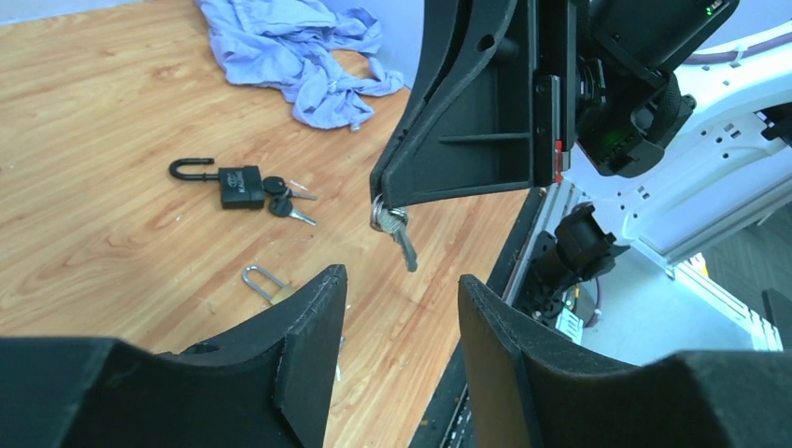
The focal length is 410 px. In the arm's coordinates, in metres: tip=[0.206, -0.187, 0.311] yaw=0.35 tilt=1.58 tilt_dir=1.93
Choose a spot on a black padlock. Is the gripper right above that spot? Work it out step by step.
Black padlock: at (240, 179)
Going straight down, the gripper lands: below the picture
Offset right in the picture: about -0.115 m
Offset up in the picture: about 0.275 m
Picture right, in the arm's axes = (cos(yaw), sin(yaw)) = (cos(0.35), sin(0.35)) = (0.939, 0.343)
Picture up, in the arm's axes = (-sin(yaw), cos(yaw)) = (-0.343, 0.939)
Move = offset right * picture right + offset up * picture up = -0.115 * (0.939, 0.343) + 0.275 * (-0.343, 0.939) = (-0.202, 0.219) m
New position = tip + move = (0.206, -0.187) + (-0.202, 0.219) = (0.004, 0.032) m
Length of the move = sqrt((-0.202)^2 + 0.219^2) = 0.298 m
Lined up (within 0.02 m)? 0.298 >= 0.02, so no
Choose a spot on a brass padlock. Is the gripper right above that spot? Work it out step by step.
Brass padlock: at (265, 294)
Going straight down, the gripper lands: below the picture
Offset right in the picture: about -0.050 m
Offset up in the picture: about 0.146 m
Picture right, in the arm's axes = (cos(yaw), sin(yaw)) = (cos(0.35), sin(0.35)) = (0.939, 0.343)
Picture up, in the arm's axes = (-sin(yaw), cos(yaw)) = (-0.343, 0.939)
Move = offset right * picture right + offset up * picture up = -0.050 * (0.939, 0.343) + 0.146 * (-0.343, 0.939) = (-0.097, 0.120) m
New position = tip + move = (0.206, -0.187) + (-0.097, 0.120) = (0.109, -0.067) m
Length of the move = sqrt((-0.097)^2 + 0.120^2) = 0.154 m
Lined up (within 0.02 m)? 0.154 >= 0.02, so no
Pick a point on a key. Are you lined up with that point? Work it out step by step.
Key: at (281, 209)
Going straight down, the gripper lands: below the picture
Offset right in the picture: about -0.059 m
Offset up in the picture: about 0.262 m
Picture right, in the arm's axes = (cos(yaw), sin(yaw)) = (cos(0.35), sin(0.35)) = (0.939, 0.343)
Picture up, in the arm's axes = (-sin(yaw), cos(yaw)) = (-0.343, 0.939)
Move = offset right * picture right + offset up * picture up = -0.059 * (0.939, 0.343) + 0.262 * (-0.343, 0.939) = (-0.145, 0.226) m
New position = tip + move = (0.206, -0.187) + (-0.145, 0.226) = (0.061, 0.039) m
Length of the move = sqrt((-0.145)^2 + 0.226^2) = 0.269 m
Lined up (within 0.02 m)? 0.269 >= 0.02, so no
